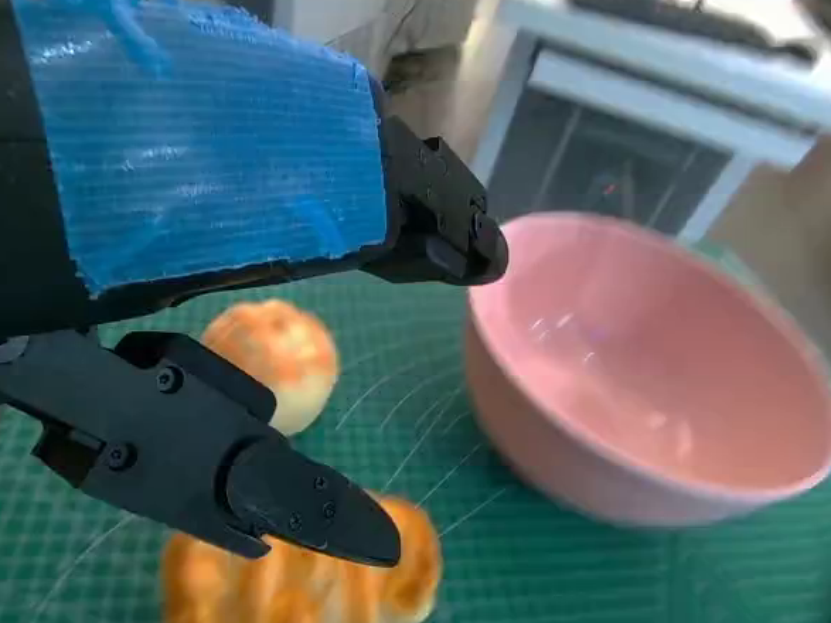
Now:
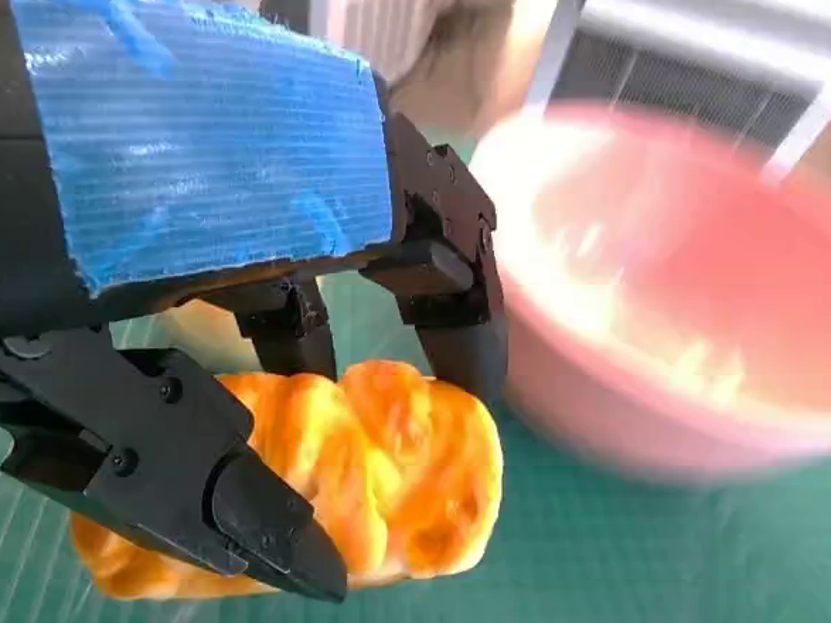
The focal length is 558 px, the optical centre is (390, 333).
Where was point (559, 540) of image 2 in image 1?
[545, 574]
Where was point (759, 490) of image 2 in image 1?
[706, 527]
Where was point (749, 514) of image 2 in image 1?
[699, 548]
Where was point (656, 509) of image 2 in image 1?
[623, 545]
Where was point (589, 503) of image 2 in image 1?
[568, 541]
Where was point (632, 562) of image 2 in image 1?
[605, 592]
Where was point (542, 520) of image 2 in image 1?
[530, 557]
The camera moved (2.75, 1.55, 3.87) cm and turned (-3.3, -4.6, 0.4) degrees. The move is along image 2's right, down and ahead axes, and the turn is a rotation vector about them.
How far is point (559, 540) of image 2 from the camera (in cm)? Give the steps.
Same point in image 1: (545, 574)
Lens distortion: small
With the camera's turn undone = (545, 574) rotated by (3.3, 4.6, -0.4) degrees = (592, 541)
Disparity in x = 592 − 559 = 33 px
Pixels from centre = 592 − 390 = 202 px
Depth = (focal length × move right − pixels from centre × move ahead) / disparity = (558 × 2.75 − 202 × 3.87) / 33 = (1534.5 − 781.74) / 33 = 752.76 / 33 = 22.8 cm
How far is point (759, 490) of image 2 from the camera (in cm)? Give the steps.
Same point in image 1: (706, 527)
Lens distortion: small
With the camera's turn undone = (706, 527) rotated by (3.3, 4.6, -0.4) degrees = (763, 498)
Disparity in y = 498 − 490 = 8 px, too small to triangulate
Depth ≈ 26.5 cm
